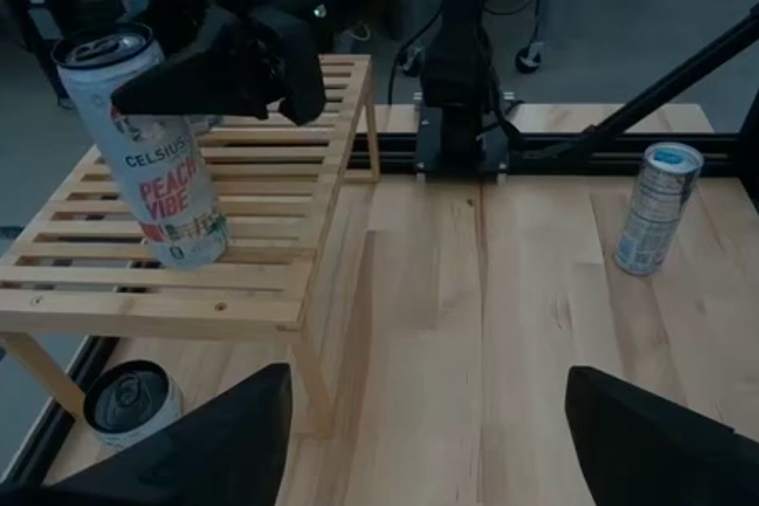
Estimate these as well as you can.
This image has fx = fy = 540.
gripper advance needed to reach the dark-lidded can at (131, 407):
19.8 cm
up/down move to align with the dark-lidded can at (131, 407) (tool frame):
12.3 cm down
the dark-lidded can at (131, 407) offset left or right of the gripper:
17.7 cm left
